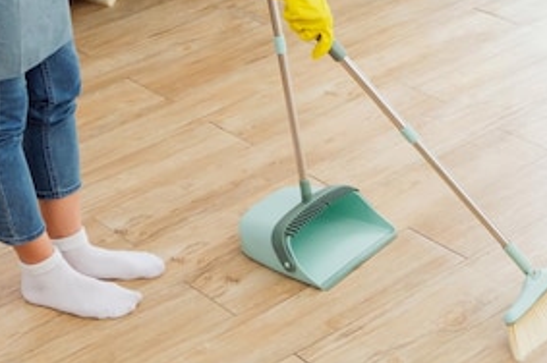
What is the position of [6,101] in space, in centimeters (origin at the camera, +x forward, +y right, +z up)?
(227, -41, 12)

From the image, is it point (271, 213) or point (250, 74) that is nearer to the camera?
point (271, 213)

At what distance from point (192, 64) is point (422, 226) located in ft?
3.04

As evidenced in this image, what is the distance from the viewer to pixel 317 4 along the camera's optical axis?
2133 millimetres

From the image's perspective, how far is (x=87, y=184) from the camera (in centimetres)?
291

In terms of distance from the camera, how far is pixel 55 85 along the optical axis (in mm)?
2374

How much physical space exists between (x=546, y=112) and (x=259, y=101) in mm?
618

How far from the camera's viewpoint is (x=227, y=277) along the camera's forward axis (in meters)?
2.56

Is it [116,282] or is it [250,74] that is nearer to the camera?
[116,282]

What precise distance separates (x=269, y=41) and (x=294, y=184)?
0.71 metres

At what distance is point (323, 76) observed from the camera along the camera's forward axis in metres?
3.21

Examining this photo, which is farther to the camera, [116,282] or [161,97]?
[161,97]

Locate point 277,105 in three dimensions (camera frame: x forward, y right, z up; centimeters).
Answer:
(312, 1, 16)

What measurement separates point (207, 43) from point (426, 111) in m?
0.66

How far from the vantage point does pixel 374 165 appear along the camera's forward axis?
2.85m

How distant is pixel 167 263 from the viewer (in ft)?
8.62

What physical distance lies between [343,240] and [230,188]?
34 centimetres

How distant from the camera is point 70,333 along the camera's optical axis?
247 cm

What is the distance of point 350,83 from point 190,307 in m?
0.86

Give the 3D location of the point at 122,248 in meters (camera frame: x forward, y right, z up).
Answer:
(2.69, -0.28, -0.12)

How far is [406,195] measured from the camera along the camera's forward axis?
2736 mm
